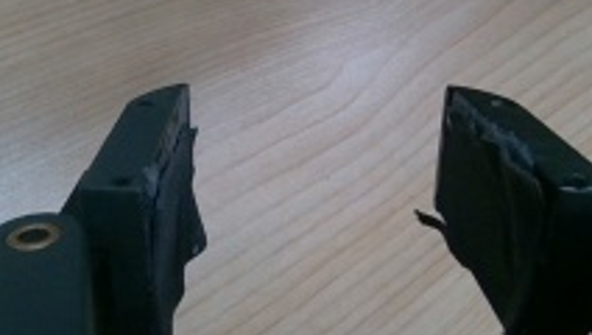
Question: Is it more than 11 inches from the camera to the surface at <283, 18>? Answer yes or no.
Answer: no

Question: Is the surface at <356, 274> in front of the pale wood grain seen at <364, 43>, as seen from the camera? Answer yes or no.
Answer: yes

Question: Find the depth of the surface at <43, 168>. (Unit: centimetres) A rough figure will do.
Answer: Roughly 17 centimetres.

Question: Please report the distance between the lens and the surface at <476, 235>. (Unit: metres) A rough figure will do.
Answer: Roughly 0.09 metres from the viewpoint.

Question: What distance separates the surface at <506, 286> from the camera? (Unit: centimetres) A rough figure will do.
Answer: Roughly 9 centimetres from the viewpoint.

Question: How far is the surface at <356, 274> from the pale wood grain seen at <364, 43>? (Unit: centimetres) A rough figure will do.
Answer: Straight line: 8 centimetres.

